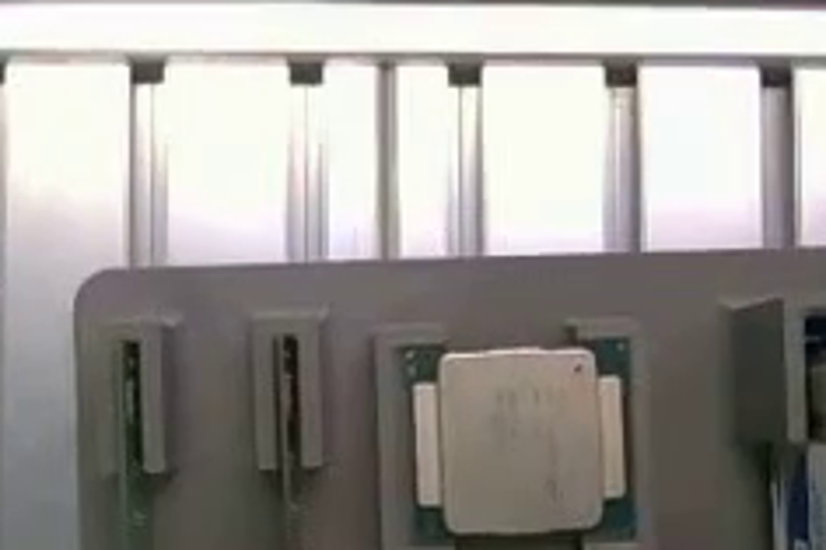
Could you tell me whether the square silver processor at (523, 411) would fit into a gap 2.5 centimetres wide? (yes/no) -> no
